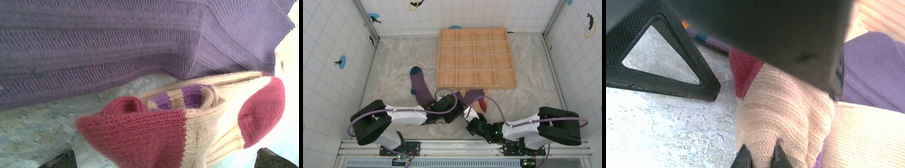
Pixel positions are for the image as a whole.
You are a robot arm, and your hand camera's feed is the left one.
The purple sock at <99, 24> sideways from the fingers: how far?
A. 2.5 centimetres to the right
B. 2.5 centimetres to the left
B. 2.5 centimetres to the left
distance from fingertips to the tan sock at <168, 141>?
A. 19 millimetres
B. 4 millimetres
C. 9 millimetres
A. 19 millimetres
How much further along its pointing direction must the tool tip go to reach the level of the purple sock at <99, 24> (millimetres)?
12 millimetres
